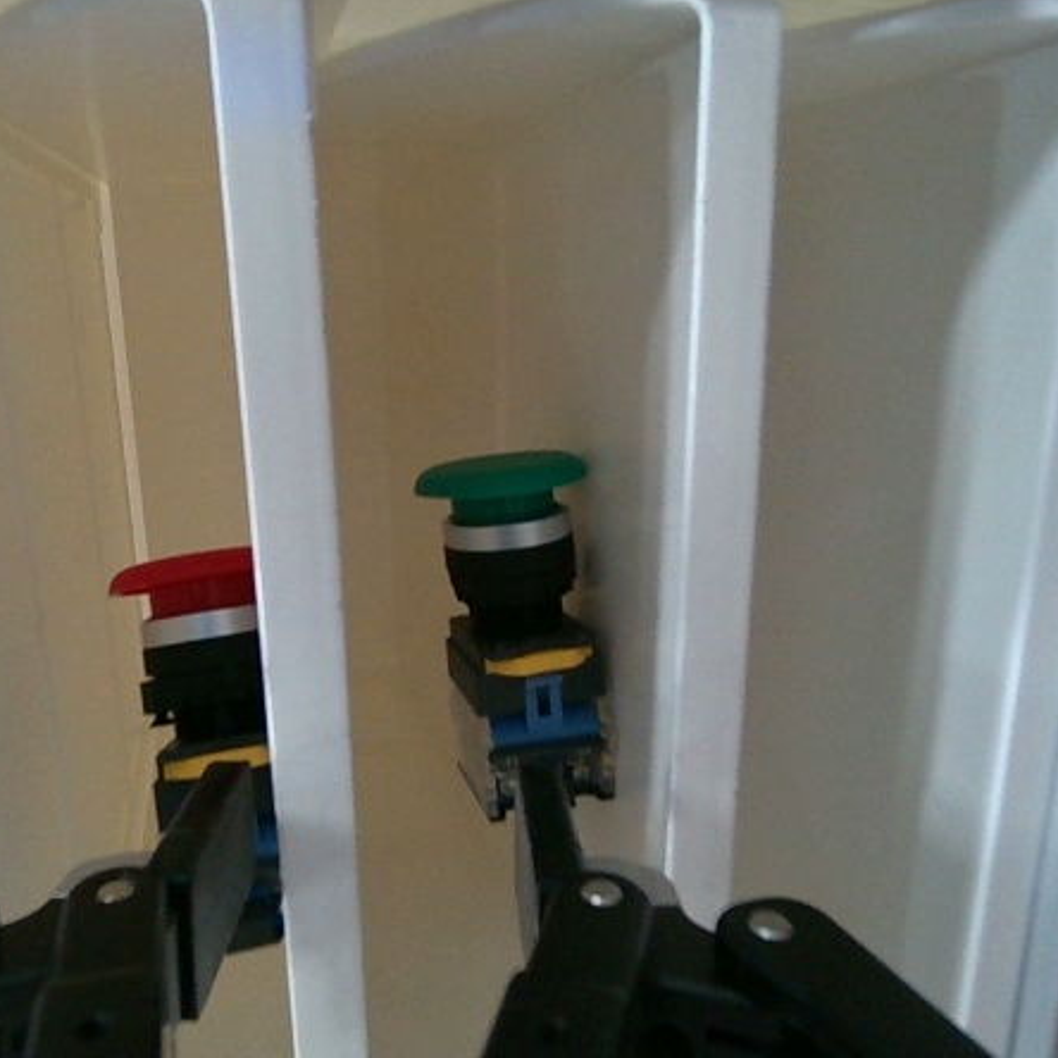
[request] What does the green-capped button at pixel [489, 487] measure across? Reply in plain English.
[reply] To grasp the green-capped button at pixel [489, 487], the gripper must open about 1.6 centimetres.
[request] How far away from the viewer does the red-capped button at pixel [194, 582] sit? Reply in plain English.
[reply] From the viewpoint of this photo, the red-capped button at pixel [194, 582] is 19.0 centimetres away.
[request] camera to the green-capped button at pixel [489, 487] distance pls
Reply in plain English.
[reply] The z-distance from the camera to the green-capped button at pixel [489, 487] is 19.9 centimetres.
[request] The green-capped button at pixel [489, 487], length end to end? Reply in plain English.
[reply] The span of the green-capped button at pixel [489, 487] along its longest direction is 3.2 centimetres.
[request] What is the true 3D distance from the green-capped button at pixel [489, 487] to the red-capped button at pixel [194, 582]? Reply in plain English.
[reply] As the crow flies, the green-capped button at pixel [489, 487] to the red-capped button at pixel [194, 582] is 6.5 centimetres.
